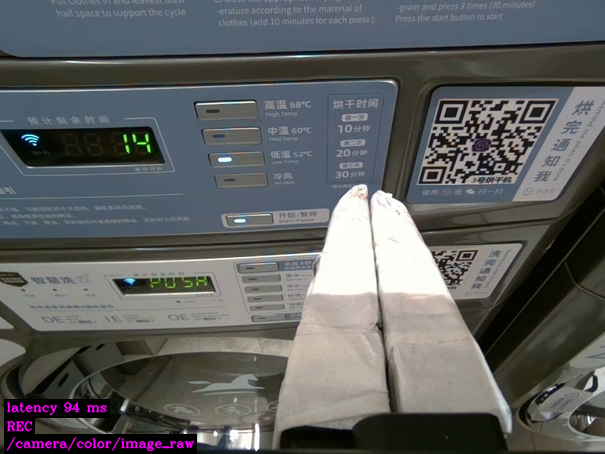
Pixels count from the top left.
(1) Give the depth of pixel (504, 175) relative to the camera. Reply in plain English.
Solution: The camera is 24.5 centimetres from pixel (504, 175).
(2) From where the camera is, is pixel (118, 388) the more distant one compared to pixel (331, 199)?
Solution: yes
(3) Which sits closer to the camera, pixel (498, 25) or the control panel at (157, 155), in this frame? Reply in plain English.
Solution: The closer one is pixel (498, 25).
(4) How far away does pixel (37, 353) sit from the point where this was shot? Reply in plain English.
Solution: It's 42.6 centimetres away.
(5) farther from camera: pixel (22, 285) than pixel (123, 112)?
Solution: yes
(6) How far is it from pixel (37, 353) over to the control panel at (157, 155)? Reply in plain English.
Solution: About 32.3 centimetres.
